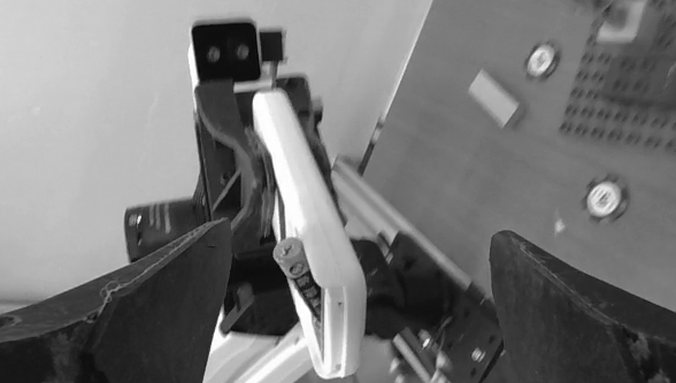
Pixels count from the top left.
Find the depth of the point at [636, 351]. around 0.066 m
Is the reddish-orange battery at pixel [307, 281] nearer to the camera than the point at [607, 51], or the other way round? the reddish-orange battery at pixel [307, 281]
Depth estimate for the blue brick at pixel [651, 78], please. around 0.337 m
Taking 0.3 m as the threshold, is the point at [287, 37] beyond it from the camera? yes
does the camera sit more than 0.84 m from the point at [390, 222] no
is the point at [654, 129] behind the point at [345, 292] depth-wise yes
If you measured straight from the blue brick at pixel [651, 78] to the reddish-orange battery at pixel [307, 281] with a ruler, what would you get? around 0.311 m
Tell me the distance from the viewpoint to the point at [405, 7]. around 0.721 m
